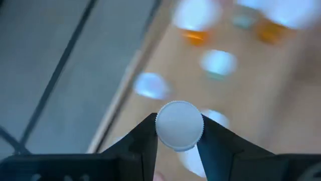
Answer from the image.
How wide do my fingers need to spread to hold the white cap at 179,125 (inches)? Roughly 1.0 in.
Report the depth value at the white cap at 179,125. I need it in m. Roughly 0.087 m.
